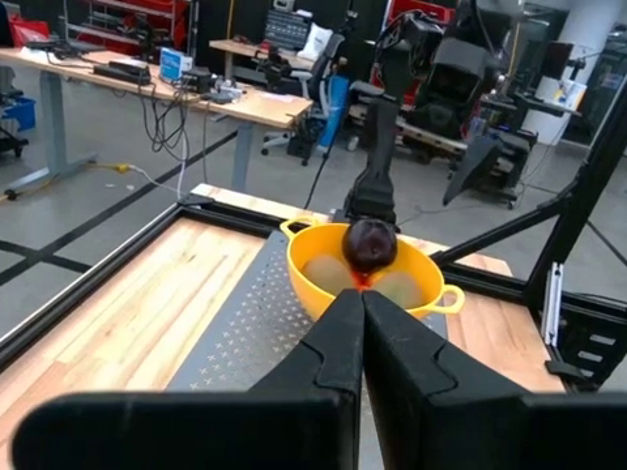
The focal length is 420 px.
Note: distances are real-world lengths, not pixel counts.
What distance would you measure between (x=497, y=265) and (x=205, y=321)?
67.0 centimetres

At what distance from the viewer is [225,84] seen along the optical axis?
7.576 ft

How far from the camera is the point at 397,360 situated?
7.1cm

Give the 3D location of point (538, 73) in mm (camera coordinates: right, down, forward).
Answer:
(1951, -1396, 3600)

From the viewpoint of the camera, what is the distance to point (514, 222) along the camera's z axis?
762 millimetres

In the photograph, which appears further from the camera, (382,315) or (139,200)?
(139,200)

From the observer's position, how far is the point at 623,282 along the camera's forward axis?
9.824ft

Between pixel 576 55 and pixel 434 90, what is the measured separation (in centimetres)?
420.4

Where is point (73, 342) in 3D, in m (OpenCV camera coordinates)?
(-0.301, 0.136, 0.535)

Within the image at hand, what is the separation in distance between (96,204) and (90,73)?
31.89 inches

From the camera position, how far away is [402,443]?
71 millimetres

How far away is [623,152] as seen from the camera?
2.204ft

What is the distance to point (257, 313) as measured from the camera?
413 mm

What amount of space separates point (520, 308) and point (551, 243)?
0.466ft

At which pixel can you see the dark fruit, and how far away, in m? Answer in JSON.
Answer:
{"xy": [369, 244], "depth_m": 0.418}

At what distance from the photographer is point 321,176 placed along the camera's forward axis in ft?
11.98

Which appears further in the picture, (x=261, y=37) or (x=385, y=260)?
(x=261, y=37)

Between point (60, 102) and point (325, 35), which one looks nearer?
point (60, 102)
